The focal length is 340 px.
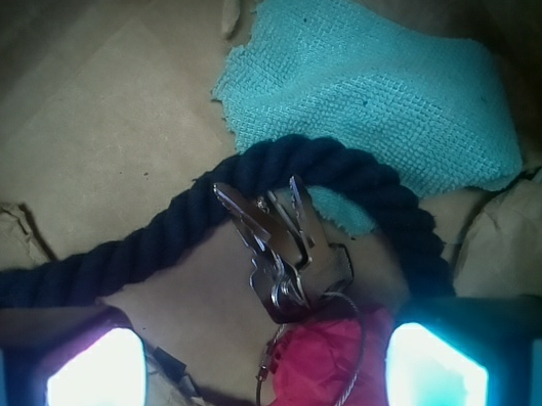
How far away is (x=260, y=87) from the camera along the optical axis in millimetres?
123

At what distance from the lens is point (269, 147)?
0.117 m

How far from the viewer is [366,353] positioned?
0.316ft

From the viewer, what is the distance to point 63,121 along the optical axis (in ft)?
0.375

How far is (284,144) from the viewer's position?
0.117 meters

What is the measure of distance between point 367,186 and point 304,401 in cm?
7.1

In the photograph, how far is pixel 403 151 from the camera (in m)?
0.118

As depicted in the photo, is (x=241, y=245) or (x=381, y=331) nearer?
(x=381, y=331)

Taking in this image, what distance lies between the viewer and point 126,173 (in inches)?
4.71

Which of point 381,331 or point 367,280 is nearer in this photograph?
point 381,331

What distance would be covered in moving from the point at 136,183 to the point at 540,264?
15.1 centimetres

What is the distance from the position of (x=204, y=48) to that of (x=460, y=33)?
96 millimetres

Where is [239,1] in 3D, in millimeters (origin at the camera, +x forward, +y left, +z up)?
(112, 11, 68)

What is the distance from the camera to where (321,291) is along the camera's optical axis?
4.95 inches

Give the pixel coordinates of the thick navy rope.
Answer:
[149,243]

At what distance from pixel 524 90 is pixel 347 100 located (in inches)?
2.60

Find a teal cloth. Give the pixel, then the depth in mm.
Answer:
(375, 93), 115 mm

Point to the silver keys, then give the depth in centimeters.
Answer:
[279, 243], 12.0 centimeters

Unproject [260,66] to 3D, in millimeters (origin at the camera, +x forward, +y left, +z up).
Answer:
(120, 4, 48)
